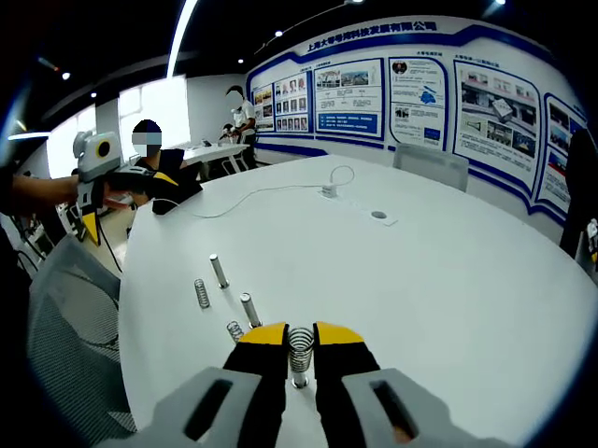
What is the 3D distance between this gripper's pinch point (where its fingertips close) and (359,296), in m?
0.156

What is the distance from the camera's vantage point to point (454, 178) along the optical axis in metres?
0.772

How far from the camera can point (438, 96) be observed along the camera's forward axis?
123.4 centimetres

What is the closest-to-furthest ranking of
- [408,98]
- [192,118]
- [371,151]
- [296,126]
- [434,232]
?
[434,232] < [408,98] < [371,151] < [296,126] < [192,118]

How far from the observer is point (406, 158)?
0.894m

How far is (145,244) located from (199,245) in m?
0.181

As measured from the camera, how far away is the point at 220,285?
11.15 inches

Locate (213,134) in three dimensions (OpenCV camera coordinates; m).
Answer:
(-2.066, -2.244, 3.867)

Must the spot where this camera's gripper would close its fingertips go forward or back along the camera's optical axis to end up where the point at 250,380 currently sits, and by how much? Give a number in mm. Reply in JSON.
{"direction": "back", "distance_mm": 76}

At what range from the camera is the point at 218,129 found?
3.878 m

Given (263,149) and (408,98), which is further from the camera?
(263,149)

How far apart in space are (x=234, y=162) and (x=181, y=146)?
102.49 inches

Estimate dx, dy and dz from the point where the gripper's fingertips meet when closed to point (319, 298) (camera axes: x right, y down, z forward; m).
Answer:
(0.019, 0.031, 0.136)

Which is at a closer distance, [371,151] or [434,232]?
[434,232]

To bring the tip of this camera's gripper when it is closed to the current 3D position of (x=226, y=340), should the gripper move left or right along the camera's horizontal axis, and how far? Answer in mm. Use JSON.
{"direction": "left", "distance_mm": 96}

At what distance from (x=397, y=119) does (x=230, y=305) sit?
2.296 m

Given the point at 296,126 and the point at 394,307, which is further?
the point at 296,126

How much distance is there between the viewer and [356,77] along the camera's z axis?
181.5 cm

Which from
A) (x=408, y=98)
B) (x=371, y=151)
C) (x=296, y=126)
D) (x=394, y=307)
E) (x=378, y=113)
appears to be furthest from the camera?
(x=296, y=126)

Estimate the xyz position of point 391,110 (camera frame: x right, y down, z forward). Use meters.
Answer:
(0.992, -1.337, 1.723)

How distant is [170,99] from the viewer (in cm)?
285.6

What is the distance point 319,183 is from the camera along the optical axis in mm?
690

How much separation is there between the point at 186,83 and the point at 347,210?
4.860 m

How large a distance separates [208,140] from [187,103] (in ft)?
3.630

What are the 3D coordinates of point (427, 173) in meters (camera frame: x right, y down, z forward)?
(0.651, -0.302, 0.846)

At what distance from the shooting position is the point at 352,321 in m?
0.224

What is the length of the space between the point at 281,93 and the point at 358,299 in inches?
148.88
